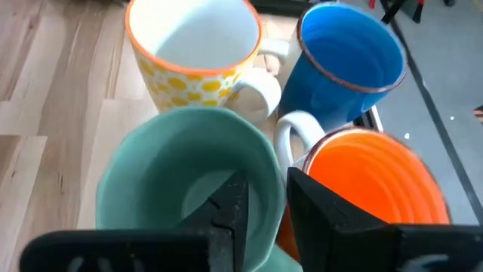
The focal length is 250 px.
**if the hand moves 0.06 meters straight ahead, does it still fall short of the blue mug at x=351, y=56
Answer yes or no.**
Yes.

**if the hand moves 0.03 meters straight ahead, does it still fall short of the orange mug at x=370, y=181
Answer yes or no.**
Yes.

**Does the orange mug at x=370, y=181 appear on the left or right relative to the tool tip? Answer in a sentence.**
With respect to the fingers, the orange mug at x=370, y=181 is located on the right.

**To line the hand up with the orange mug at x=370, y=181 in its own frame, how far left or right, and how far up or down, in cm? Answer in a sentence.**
It's 7.4 centimeters right and 3.1 centimeters down in the gripper's frame.

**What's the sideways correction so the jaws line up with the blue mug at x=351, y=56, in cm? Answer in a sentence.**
Lining my fingers up with the blue mug at x=351, y=56 takes a sideways move of 8.4 centimeters right.

